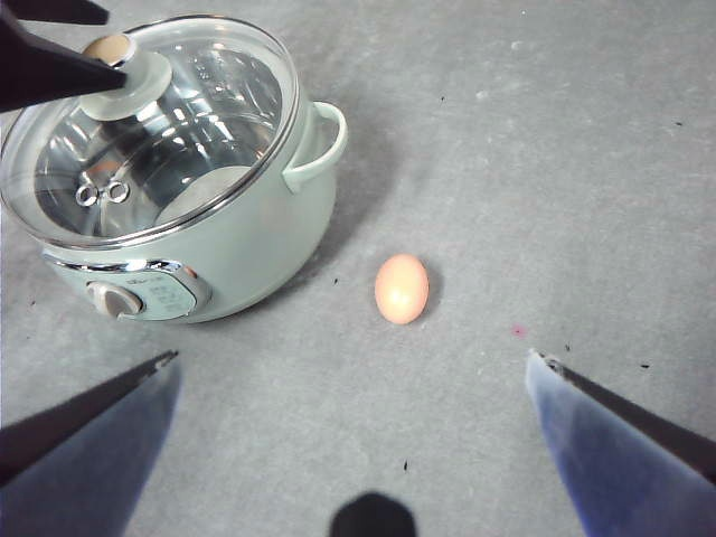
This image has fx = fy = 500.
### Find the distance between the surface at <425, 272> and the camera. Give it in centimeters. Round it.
43 cm

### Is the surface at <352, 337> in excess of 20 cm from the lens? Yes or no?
yes

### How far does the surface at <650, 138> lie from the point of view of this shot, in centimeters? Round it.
46 cm

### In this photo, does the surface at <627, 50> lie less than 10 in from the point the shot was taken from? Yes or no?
no

